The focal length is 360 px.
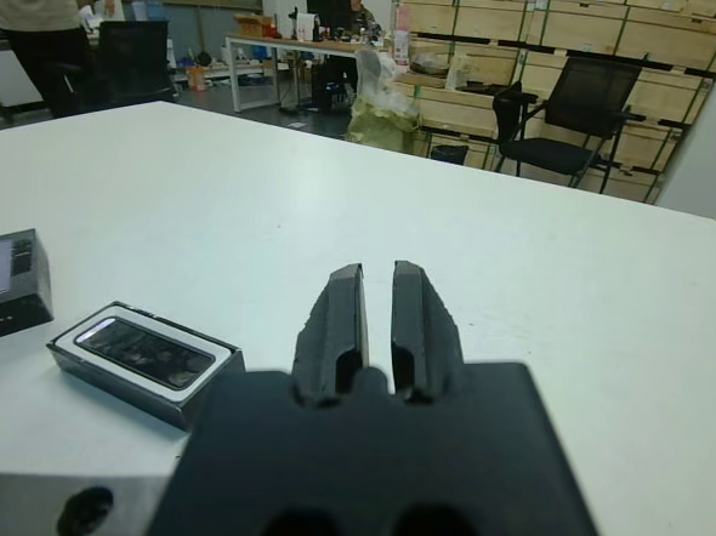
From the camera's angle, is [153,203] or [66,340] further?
[153,203]

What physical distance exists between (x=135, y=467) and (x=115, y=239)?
258mm

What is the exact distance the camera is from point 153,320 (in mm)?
243

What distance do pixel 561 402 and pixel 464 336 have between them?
0.078 meters

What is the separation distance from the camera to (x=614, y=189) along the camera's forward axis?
7.377 feet

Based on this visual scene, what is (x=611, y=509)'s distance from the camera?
0.168 metres

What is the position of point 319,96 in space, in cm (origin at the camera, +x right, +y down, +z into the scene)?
(-38.4, -174.9, 380.5)

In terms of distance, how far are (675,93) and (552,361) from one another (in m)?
2.556

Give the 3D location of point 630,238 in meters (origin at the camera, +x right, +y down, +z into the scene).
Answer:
(0.334, -0.037, 0.424)

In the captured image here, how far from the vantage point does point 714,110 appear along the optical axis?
71.10 inches

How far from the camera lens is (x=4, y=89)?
2.930 metres

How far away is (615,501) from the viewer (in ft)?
0.563

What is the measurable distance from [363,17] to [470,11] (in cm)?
147.7

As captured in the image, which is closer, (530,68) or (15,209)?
(15,209)

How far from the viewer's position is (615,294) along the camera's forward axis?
1.072 feet

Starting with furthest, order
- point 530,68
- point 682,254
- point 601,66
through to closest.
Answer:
point 530,68 → point 601,66 → point 682,254

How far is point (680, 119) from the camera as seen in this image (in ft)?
6.406

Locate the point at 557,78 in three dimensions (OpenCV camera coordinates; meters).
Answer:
(1.227, -1.168, 2.195)

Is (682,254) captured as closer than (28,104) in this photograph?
Yes

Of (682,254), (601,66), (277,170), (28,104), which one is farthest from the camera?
(28,104)

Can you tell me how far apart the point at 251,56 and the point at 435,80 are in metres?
2.729

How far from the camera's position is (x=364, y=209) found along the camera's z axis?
1.501 feet

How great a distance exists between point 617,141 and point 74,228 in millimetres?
2426
